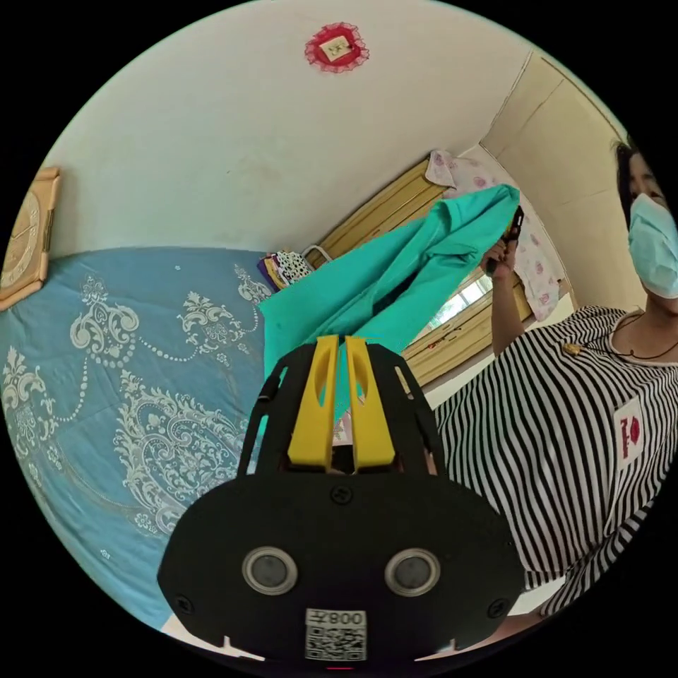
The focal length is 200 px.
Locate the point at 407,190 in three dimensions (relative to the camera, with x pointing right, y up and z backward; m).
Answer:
(0.688, 1.643, -1.653)

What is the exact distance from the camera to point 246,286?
1.100 metres

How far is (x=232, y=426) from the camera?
0.583 meters

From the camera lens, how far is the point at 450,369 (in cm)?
235.4

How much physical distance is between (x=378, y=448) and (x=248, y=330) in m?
0.981

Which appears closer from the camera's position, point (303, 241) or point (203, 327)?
point (203, 327)

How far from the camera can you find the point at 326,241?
6.775 ft

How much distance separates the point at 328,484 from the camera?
0.050m

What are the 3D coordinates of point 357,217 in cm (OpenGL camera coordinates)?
(16.1, 139.9, -189.7)

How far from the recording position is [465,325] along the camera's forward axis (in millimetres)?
2119

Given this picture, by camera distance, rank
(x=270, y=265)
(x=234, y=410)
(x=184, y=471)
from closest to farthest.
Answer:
(x=184, y=471) → (x=234, y=410) → (x=270, y=265)

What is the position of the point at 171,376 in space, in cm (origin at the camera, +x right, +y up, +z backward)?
(-53.6, -9.8, -47.7)

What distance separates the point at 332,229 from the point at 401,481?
2.367 m

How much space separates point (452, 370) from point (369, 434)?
271.8 cm

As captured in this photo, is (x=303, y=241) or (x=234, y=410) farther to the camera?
(x=303, y=241)

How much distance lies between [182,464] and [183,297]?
64.9 cm

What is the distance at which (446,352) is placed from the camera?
2.290m

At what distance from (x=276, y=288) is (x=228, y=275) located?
37.7 centimetres

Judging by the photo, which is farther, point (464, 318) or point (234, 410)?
point (464, 318)

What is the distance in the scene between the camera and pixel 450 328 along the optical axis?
7.189 feet

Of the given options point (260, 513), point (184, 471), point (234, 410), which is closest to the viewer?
point (260, 513)

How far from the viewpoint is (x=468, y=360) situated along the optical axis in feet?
7.345

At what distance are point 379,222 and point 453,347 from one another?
5.606 feet
